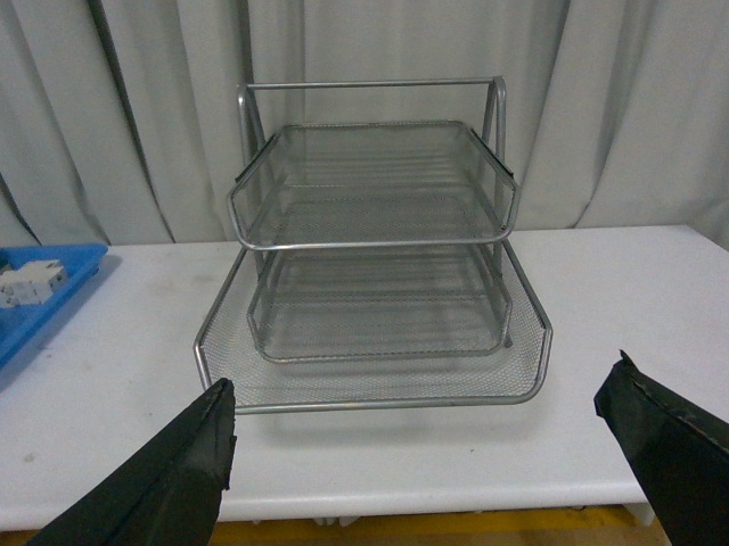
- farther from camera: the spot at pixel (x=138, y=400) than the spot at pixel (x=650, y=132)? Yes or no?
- no
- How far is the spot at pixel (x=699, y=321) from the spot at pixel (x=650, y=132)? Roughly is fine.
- approximately 29 cm
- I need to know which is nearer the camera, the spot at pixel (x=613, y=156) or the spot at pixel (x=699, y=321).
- the spot at pixel (x=699, y=321)
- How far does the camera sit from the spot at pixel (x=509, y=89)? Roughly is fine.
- approximately 63 cm
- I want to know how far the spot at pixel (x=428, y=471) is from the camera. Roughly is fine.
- approximately 38 cm
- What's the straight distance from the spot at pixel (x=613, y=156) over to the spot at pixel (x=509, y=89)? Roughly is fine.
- approximately 19 cm
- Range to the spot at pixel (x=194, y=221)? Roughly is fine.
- approximately 74 cm
